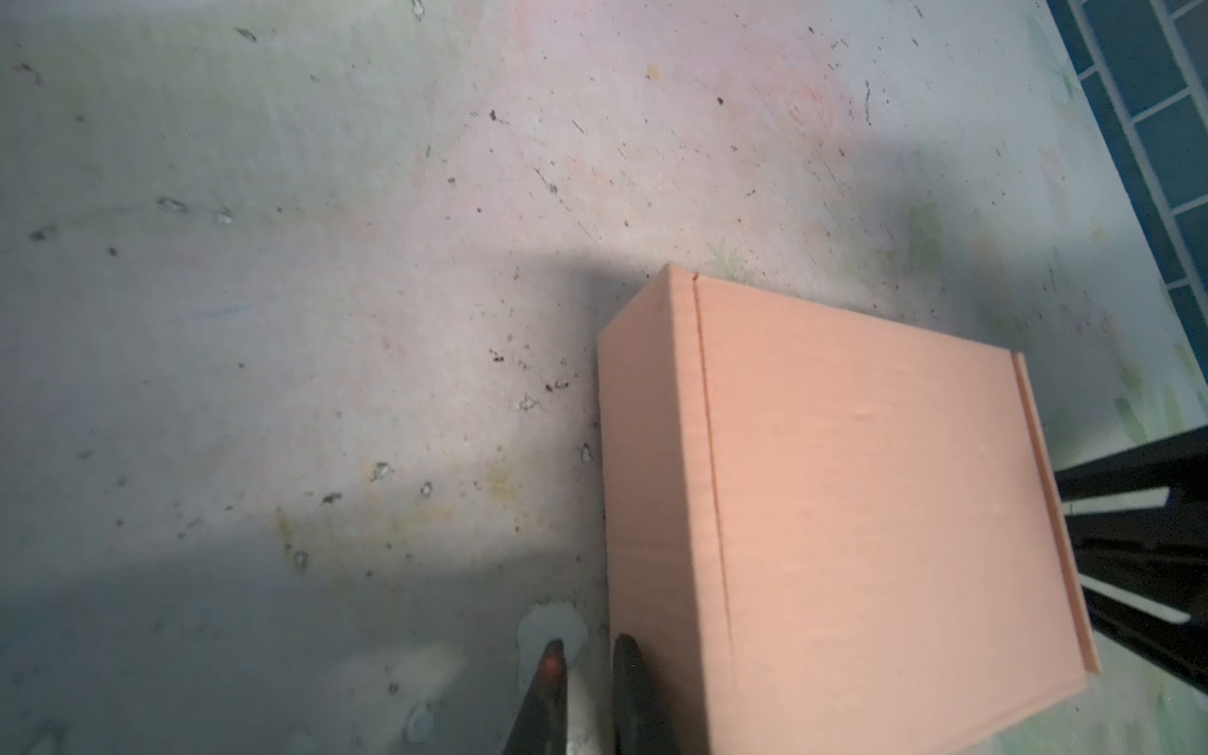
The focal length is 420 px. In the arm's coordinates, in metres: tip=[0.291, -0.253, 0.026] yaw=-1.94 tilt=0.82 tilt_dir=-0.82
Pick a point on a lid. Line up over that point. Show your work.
Lid: pixel (850, 509)
Spot straight below the gripper: (556, 641)
Gap right in the picture: about 0.063 m
Gap up in the picture: about 0.030 m
Picture right, in the arm's axes = (cos(yaw), sin(yaw)) = (cos(-1.94), sin(-1.94)) = (-0.361, -0.933)
Picture up, in the arm's axes = (-sin(yaw), cos(yaw)) = (0.933, -0.361)
Move = gap right * picture right + gap up * picture up = 0.063 * (-0.361, -0.933) + 0.030 * (0.933, -0.361) = (0.005, -0.070) m
New position = tip + move = (0.291, -0.253) + (0.005, -0.070) = (0.296, -0.323) m
Distance to move = sqrt(0.005^2 + (-0.070)^2) = 0.070 m
Lined up before the move (within 0.02 m)? 0.070 >= 0.02, so no
